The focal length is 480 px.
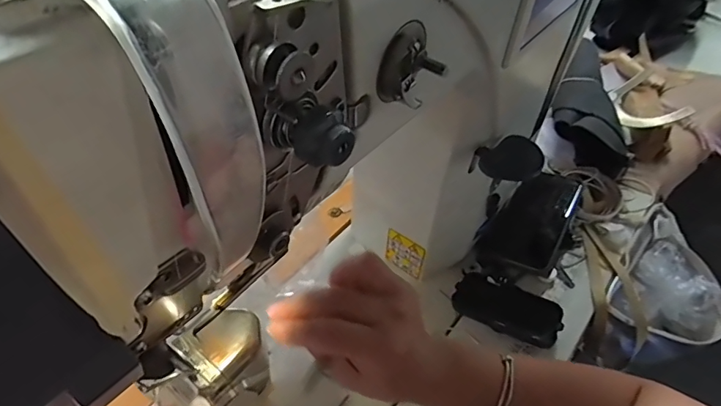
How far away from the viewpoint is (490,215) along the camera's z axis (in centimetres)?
54.7

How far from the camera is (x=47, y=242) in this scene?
13.3 centimetres

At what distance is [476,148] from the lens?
1.402 feet

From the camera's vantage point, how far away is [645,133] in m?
0.669

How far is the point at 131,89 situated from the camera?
0.132m

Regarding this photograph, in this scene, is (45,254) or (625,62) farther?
(625,62)

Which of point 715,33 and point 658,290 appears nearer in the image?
point 658,290

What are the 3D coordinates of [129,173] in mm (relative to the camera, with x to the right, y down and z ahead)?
(-71, -9, 146)

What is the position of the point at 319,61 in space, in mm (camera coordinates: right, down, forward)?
(-16, -54, 183)

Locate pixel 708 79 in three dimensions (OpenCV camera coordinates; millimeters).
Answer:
(569, -202, 778)

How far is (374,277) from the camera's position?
0.305 metres

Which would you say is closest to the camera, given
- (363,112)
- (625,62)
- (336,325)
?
(363,112)

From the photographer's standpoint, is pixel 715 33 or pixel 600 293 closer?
pixel 600 293

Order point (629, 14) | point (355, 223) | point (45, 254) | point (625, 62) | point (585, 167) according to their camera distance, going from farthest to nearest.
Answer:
point (629, 14), point (625, 62), point (585, 167), point (355, 223), point (45, 254)

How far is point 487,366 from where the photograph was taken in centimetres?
35.7

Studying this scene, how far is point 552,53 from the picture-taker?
0.622 meters

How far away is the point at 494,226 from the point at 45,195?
671mm

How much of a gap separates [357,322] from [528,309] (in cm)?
27.7

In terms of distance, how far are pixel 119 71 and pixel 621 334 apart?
0.575m

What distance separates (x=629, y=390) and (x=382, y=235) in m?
0.283

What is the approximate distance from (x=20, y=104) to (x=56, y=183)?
0.023 metres

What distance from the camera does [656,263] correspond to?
572 mm
